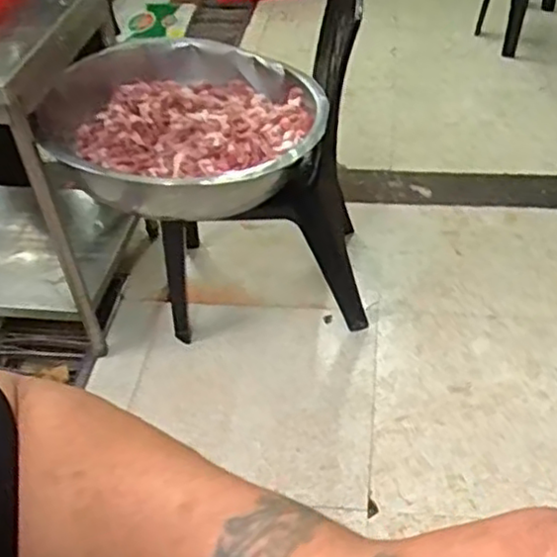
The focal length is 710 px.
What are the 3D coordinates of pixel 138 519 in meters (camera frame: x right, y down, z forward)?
(-0.057, 0.098, 0.289)

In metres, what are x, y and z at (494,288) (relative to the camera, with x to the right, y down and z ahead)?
(0.614, 0.028, 1.985)

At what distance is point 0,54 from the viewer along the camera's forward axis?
1.341 metres

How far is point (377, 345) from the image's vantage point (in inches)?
70.74

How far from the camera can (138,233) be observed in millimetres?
2051

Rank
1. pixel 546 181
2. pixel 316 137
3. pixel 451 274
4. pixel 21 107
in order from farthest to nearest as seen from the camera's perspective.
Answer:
1. pixel 546 181
2. pixel 451 274
3. pixel 316 137
4. pixel 21 107

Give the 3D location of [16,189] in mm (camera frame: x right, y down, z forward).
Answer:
(-737, -250, 2034)

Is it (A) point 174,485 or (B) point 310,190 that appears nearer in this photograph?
(A) point 174,485

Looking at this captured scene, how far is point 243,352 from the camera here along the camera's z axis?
180.8 cm

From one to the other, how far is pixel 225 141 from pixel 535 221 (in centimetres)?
109.9

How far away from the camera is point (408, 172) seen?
2.242 meters

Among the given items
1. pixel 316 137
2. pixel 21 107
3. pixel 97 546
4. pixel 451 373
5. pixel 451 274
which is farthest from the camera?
pixel 451 274

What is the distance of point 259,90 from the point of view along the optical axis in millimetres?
1753

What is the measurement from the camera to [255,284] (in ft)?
6.851

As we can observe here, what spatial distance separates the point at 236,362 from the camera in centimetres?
179.4

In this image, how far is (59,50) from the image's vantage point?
1469 mm

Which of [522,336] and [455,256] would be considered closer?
[522,336]

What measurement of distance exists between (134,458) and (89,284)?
1.529 metres

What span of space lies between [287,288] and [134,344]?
1.546 feet

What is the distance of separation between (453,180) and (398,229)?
0.276 meters

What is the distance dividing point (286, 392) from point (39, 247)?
74.9 centimetres

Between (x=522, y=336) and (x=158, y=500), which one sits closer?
(x=158, y=500)

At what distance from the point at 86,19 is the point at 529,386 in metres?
1.334
